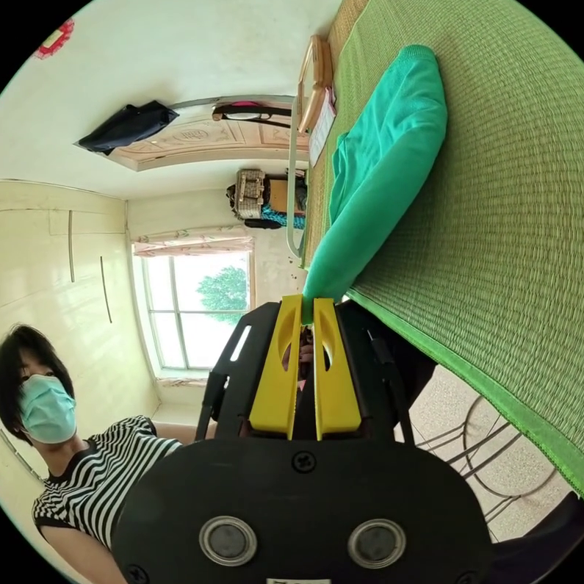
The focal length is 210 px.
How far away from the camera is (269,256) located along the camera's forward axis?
130.72 inches

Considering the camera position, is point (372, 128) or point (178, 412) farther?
point (178, 412)

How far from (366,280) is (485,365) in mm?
244

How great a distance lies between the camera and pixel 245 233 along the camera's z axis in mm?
3184

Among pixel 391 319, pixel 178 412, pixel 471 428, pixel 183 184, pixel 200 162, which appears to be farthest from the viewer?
pixel 178 412

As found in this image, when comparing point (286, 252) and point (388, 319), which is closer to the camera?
point (388, 319)

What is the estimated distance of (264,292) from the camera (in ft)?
11.389

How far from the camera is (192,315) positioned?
12.352 feet

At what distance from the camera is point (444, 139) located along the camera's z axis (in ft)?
0.534

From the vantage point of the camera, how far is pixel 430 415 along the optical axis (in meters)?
0.826

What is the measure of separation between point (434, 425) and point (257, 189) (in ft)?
8.968

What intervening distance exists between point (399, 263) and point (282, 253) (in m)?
3.127

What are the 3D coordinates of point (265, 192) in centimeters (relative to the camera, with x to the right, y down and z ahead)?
(-34.2, -124.0, 242.7)

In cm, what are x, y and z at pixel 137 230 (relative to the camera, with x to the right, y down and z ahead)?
(-279.4, -112.5, 304.9)

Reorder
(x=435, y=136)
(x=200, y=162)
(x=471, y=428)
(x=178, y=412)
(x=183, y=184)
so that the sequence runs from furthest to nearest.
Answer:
(x=178, y=412) > (x=183, y=184) > (x=200, y=162) > (x=471, y=428) > (x=435, y=136)

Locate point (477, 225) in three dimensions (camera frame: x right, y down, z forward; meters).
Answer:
(0.172, -0.065, 0.140)

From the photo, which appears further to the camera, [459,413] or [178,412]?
[178,412]

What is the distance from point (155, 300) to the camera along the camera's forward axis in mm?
3619

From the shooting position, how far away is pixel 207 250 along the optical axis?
3.197m

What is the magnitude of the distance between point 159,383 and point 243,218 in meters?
3.770

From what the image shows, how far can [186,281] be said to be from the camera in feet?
11.631

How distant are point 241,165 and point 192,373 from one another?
156.72 inches

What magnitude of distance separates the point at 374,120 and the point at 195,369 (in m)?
4.860
